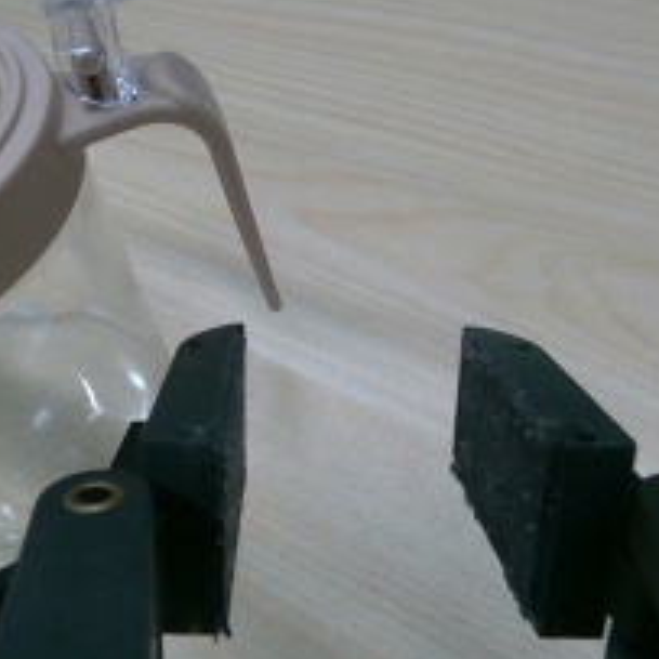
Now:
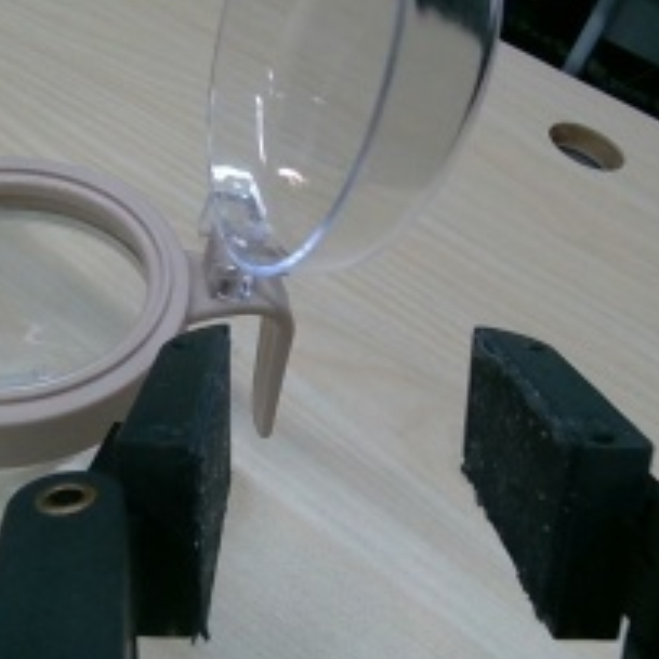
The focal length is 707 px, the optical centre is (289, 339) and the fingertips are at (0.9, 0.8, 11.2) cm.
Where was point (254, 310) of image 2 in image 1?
[155, 116]
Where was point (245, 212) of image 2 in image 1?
out of view
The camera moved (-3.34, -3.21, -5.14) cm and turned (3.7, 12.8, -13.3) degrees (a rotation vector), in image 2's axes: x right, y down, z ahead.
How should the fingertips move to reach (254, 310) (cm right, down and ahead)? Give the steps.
Same point in image 1: (155, 116)
Lens distortion: small
Corrected for the turn = (155, 116) rotated by (-3.7, -12.8, 13.3) degrees = (41, 109)
Parallax in x = 41 - 254 = -213 px
Pixels from centre = 41 - 289 = -248 px
Depth = (focal length * move right - pixels from centre * move ahead) / parallax = (707 * (-3.34) - (-248) * (-5.14)) / (-213) = (-2361.38 - 1274.72) / (-213) = -3636.1 / (-213) = 17.1 cm
Right of the camera = (x - centre x) * depth / focal length = (254 - 289) * 17.1 / 707 = -0.8 cm
Down from the camera = (y - centre y) * depth / focal length = (310 - 339) * 17.1 / 707 = -0.7 cm
From the fingertips = (right, down, depth) - fingertips = (-0.8, -0.7, 17.1) - (0.9, 0.8, 11.2) = (-1.7, -1.5, 5.9) cm
Is that point where the fingertips would close? no
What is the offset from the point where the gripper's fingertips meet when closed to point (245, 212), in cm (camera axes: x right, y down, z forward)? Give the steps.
Same point in image 1: out of view, so can't triangulate
Estimated depth ~ 16.0 cm
Right of the camera = (x - centre x) * depth / focal length = (245 - 289) * 16.0 / 707 = -1.0 cm
Down from the camera = (y - centre y) * depth / focal length = (212 - 339) * 16.0 / 707 = -2.9 cm
From the fingertips = (right, down, depth) - fingertips = (-1.0, -2.9, 16.0) - (0.9, 0.8, 11.2) = (-1.9, -3.7, 4.8) cm
Is that point where the fingertips would close? no
